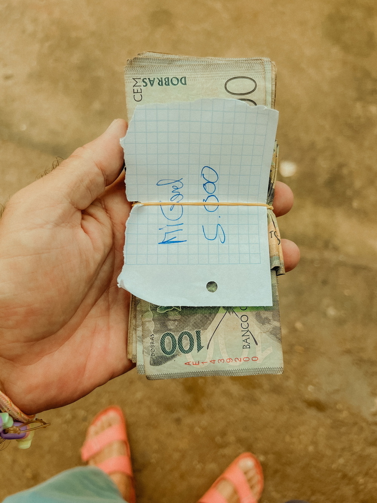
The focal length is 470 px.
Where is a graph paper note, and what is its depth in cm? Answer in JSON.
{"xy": [198, 175], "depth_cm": 20.7}
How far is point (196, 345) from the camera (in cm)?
21.1
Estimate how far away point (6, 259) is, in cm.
19.6
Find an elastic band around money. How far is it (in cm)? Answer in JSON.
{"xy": [203, 205], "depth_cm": 21.0}
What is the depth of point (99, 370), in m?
0.220
